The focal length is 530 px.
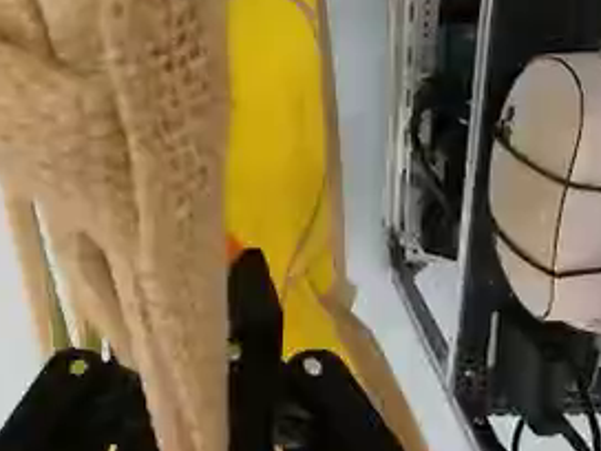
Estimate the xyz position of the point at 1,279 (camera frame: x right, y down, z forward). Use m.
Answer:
(-0.478, 0.093, 0.793)

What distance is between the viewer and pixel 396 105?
0.668 meters

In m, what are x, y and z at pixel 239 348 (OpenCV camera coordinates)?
(-0.016, 0.031, 0.139)

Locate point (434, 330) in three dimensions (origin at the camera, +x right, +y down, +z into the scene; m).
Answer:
(0.135, 0.107, 0.617)

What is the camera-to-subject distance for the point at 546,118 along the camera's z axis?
0.313 m

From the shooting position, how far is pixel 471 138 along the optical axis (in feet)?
1.419

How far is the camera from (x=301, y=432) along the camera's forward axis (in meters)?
0.132

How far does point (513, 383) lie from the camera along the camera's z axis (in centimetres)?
48.2

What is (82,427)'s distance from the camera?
12.0cm

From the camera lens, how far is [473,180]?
0.441 meters

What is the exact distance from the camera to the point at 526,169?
32.6 cm

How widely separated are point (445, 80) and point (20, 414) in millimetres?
597

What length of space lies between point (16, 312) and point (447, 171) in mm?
691

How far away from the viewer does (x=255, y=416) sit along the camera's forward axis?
121 mm

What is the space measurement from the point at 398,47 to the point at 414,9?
46 millimetres
